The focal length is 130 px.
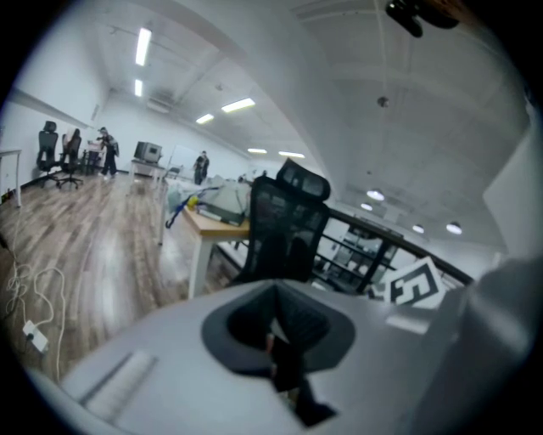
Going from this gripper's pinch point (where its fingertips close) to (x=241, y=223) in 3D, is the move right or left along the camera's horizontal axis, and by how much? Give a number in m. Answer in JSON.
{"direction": "left", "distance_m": 0.153}

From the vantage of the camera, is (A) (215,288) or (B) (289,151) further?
(B) (289,151)

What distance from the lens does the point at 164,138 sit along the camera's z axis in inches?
133.46

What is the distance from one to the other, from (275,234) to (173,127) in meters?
5.87

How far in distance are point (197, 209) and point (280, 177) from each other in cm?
41.8

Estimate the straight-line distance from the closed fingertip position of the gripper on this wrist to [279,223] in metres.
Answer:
0.51

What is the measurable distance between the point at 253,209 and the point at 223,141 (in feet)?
19.12

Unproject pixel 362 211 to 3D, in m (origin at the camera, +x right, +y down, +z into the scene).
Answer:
(4.644, -0.333, 5.709)

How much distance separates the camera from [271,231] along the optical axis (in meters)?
0.60

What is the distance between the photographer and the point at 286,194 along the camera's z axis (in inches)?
24.87

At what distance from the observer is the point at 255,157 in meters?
5.54

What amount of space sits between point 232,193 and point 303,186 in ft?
1.30

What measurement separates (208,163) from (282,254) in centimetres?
499.7

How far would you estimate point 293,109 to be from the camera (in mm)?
1456

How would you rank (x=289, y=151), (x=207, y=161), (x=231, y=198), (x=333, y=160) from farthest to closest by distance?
(x=289, y=151) → (x=207, y=161) → (x=333, y=160) → (x=231, y=198)

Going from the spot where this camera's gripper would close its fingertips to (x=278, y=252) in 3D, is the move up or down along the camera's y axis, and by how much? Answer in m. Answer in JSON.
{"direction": "down", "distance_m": 0.122}

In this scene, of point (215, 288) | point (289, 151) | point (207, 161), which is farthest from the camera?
point (289, 151)

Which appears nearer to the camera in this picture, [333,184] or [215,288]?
[215,288]

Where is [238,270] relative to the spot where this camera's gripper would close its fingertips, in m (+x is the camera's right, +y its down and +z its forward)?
(-0.386, 0.558, 1.277)

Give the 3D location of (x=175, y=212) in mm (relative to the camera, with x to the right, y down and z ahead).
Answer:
(-466, -23, 532)

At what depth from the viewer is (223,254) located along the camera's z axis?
1552 millimetres

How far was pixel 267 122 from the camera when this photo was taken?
341.8cm

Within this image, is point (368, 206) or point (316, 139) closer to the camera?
point (316, 139)

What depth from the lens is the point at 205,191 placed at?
66.6 cm

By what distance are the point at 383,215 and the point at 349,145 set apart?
409.7cm

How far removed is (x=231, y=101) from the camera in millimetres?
2684

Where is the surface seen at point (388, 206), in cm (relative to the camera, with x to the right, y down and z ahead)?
(558.6, -51.7, 486.1)
